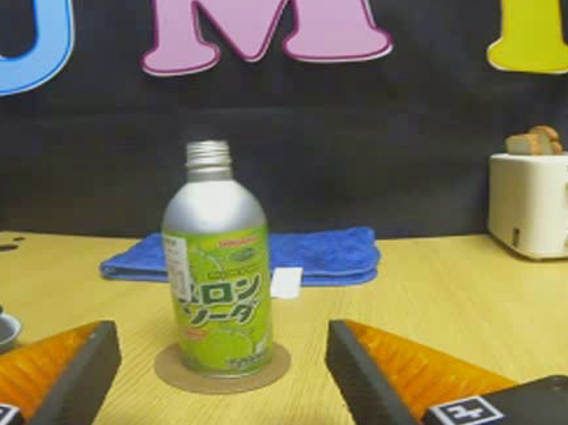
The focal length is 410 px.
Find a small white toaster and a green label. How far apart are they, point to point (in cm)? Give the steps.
Small white toaster: pixel (549, 190), depth ≈ 34.9 cm
Green label: pixel (216, 262), depth ≈ 22.8 cm
Difference in the image plane ≈ 35.8 cm
Depth difference = 34.9 - 22.8 = 12.1 cm
Straight-line distance = √(difference in the image plane² + depth difference²) = √(35.8² + 12.1²) = 37.8 cm
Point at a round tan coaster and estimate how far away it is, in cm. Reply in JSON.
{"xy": [170, 366], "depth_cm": 28.1}
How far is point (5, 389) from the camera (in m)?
0.09
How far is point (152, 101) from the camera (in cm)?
62.4
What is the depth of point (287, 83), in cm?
57.0
